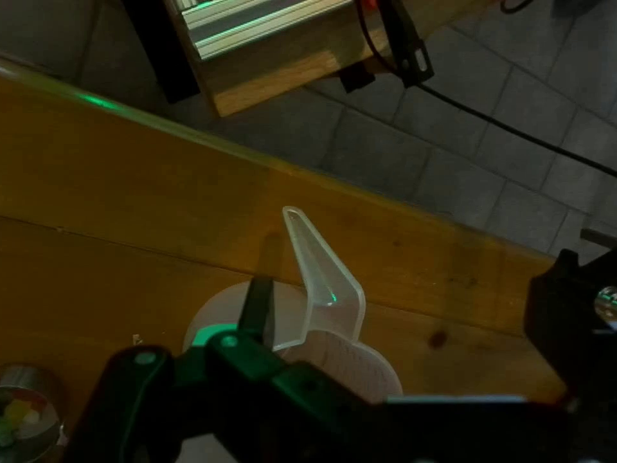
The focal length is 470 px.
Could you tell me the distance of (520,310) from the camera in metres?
0.47

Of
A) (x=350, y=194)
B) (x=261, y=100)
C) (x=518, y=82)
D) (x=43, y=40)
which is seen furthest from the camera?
(x=518, y=82)

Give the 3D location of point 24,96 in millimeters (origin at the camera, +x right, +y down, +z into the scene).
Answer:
(-167, -80, 280)

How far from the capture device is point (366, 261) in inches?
15.50

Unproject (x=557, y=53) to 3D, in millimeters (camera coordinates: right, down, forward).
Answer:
(788, -563, 1490)

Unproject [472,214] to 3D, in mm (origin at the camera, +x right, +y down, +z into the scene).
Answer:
(534, -55, 1534)

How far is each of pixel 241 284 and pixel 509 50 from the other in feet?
4.56

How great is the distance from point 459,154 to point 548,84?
0.39 meters

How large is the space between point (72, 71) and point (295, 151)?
0.55 metres

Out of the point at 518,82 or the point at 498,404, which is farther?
the point at 518,82

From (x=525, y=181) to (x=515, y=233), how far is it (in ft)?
0.59

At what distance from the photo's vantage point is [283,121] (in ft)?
4.05

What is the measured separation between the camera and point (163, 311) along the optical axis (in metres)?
0.35

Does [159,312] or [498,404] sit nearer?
[498,404]

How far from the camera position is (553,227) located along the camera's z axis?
1.68 m

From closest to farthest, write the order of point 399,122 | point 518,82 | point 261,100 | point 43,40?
point 261,100
point 43,40
point 399,122
point 518,82

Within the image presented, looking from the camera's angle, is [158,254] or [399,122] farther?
[399,122]

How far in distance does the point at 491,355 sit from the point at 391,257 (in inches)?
6.73

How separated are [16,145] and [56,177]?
2.7 centimetres

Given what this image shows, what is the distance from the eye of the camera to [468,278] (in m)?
0.44

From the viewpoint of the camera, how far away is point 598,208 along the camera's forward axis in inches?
68.18

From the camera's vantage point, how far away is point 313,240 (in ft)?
0.99

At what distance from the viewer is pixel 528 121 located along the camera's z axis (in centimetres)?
153.1
